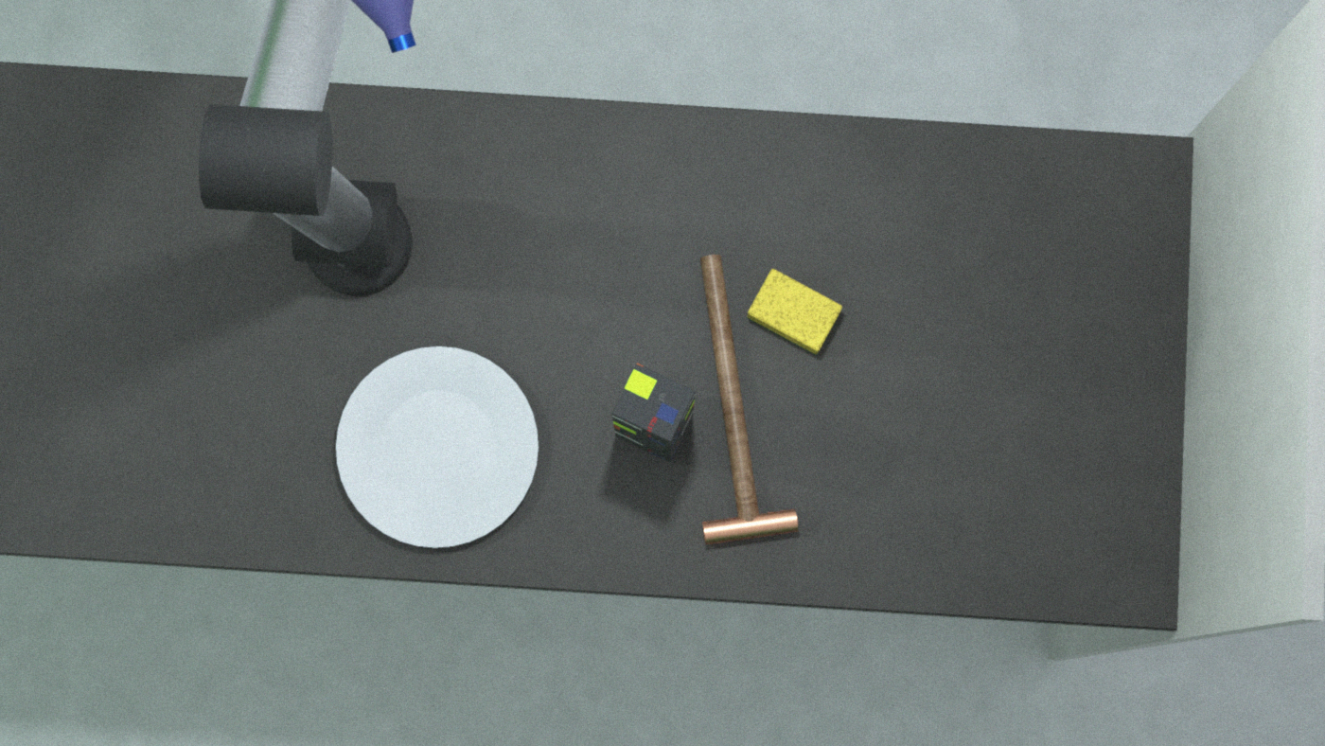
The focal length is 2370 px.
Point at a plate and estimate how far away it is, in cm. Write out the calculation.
Position in the image: (436, 447)
Opposite edges: (365, 518), (507, 376)
Apparent size = √((507 − 365)² + (518 − 376)²) = 201 px
True size ≈ 23.7 cm
Distance = focal length × true size ÷ apparent size = 2370 × 23.7 ÷ 201 = 279.4 cm
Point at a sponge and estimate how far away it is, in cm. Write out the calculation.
Position in the image: (794, 311)
Opposite edges: (758, 292), (829, 330)
Apparent size = √((829 − 758)² + (330 − 292)²) = 81 px
True size ≈ 9.6 cm
Distance = focal length × true size ÷ apparent size = 2370 × 9.6 ÷ 81 = 280.9 cm
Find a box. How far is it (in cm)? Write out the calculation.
Position in the image: (653, 412)
Opposite edges: (620, 396), (685, 428)
Apparent size = √((685 − 620)² + (428 − 396)²) = 72 px
True size ≈ 8.1 cm
Distance = focal length × true size ÷ apparent size = 2370 × 8.1 ÷ 72 = 266.6 cm
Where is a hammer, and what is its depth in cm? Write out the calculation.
Position in the image: (734, 425)
Opposite edges: (711, 254), (752, 537)
Apparent size = √((752 − 711)² + (537 − 254)²) = 286 px
True size ≈ 34.1 cm
Distance = focal length × true size ÷ apparent size = 2370 × 34.1 ÷ 286 = 282.6 cm
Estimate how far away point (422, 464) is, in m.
2.83
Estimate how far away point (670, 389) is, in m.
2.63
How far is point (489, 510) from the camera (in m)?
2.81
